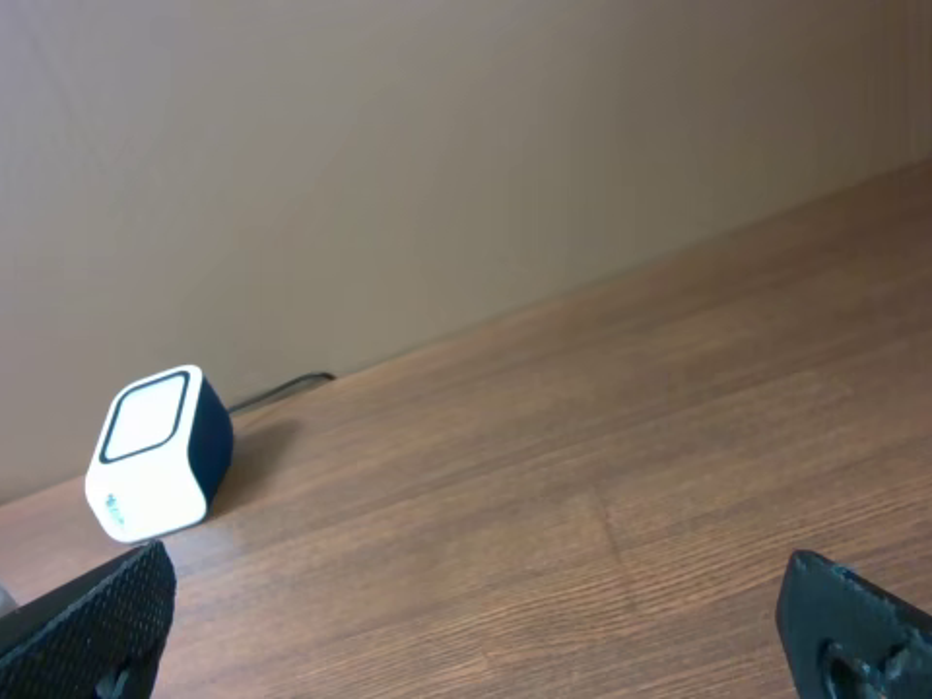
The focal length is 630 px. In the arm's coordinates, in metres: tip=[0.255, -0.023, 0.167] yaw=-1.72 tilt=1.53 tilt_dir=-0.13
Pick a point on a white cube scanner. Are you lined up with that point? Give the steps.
White cube scanner: at (160, 465)
Spot straight below the gripper: below the picture
Error right in the picture ≈ -0.296 m
Error up in the picture ≈ 0.304 m
Picture right, in the arm's axes = (cos(yaw), sin(yaw)) = (cos(-1.72), sin(-1.72)) = (-0.149, -0.989)
Picture up, in the arm's axes = (-sin(yaw), cos(yaw)) = (0.989, -0.149)
Move = error right × picture right + error up × picture up = -0.296 × (-0.149, -0.989) + 0.304 × (0.989, -0.149) = (0.345, 0.247) m
Target = tip + move = (0.255, -0.023) + (0.345, 0.247) = (0.600, 0.224) m
Distance to move = √(0.345² + 0.247²) = 0.424 m
Lined up (within 0.02 m)? 0.424 ≥ 0.02, so no
